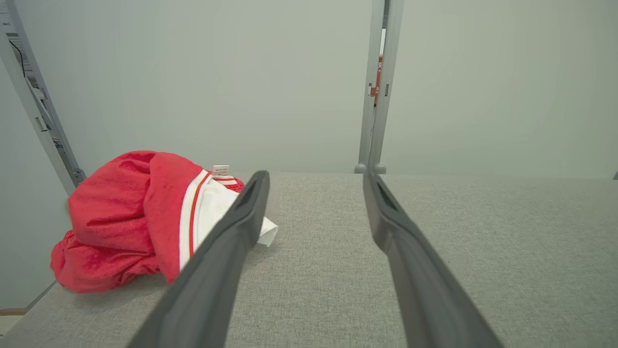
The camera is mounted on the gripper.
From the viewpoint of this shot, is the small white label near x=220, y=170 under 70 cm away? (Y/N) -> Y
distance from camera to the spot at x=341, y=41? [centimeters] -> 64.1 cm
What's the distance from my viewpoint to the spot at x=291, y=77? [centimeters] -> 68.1 cm
distance camera the spot at x=440, y=98
[centimeters] -> 70.1 cm
How far does the spot at x=103, y=323 lie from the point of view of this shot? [centimeters] -> 21.3 cm
Which has more distance from the camera: the spot at x=336, y=156 or the spot at x=147, y=167? -> the spot at x=336, y=156
The spot at x=434, y=162 — depth? [centimeters] -> 79.4 cm
how far is it the small white label near x=220, y=170 to the spot at x=291, y=77
[centimeters] -> 41.9 cm
